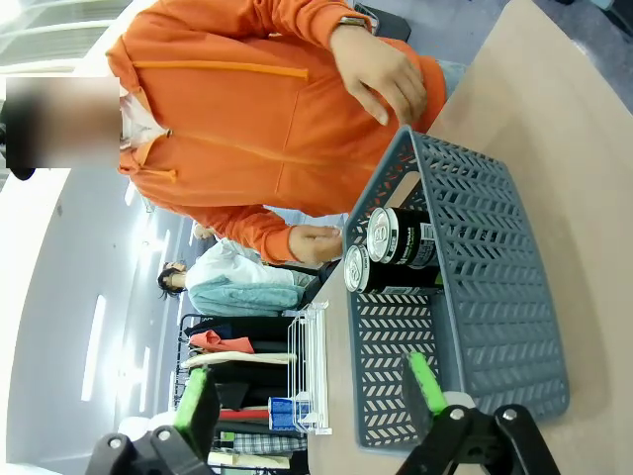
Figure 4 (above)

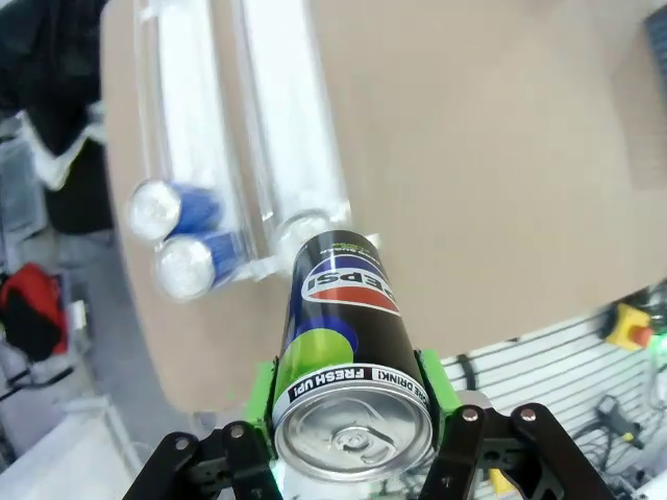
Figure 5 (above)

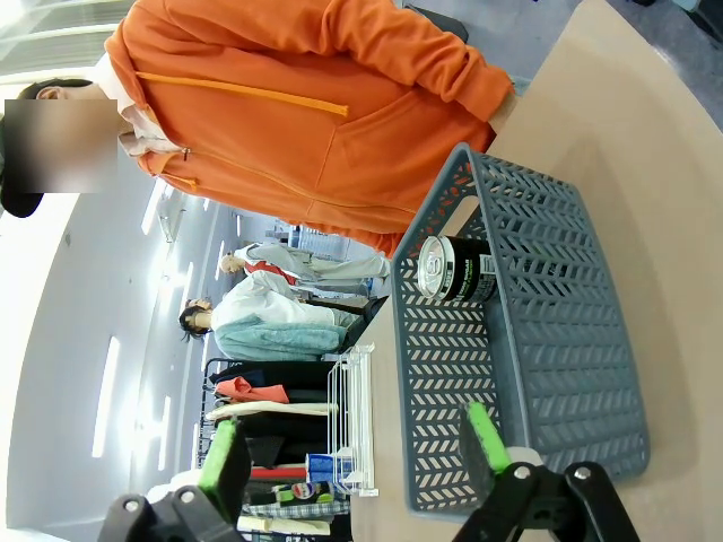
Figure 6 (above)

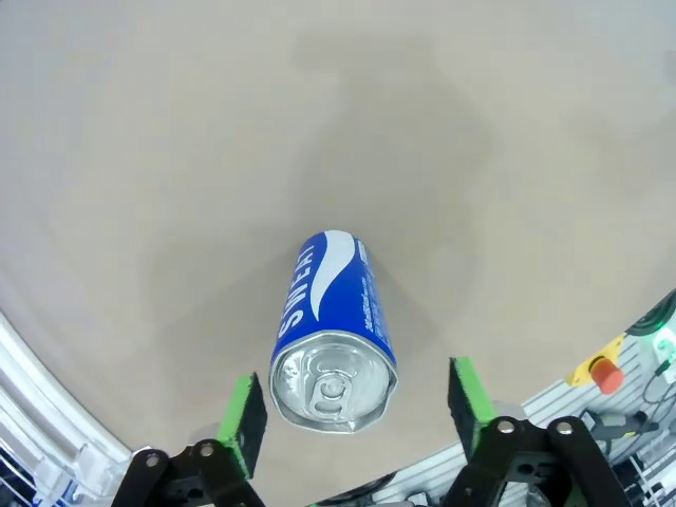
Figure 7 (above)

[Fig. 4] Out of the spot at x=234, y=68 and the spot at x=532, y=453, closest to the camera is the spot at x=532, y=453.
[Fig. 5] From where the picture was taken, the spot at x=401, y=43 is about 40 centimetres away.
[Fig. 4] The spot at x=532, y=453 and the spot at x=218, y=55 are 59 centimetres apart.
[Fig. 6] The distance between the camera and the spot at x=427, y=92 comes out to 56 centimetres.
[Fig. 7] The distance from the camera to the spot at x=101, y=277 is 26 centimetres.
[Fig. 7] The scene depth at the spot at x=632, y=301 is 30 centimetres.
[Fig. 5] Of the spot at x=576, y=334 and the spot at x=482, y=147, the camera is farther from the spot at x=576, y=334.
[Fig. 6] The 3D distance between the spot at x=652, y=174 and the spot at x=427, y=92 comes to 36 centimetres.
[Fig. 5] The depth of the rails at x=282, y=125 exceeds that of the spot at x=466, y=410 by 30 centimetres.
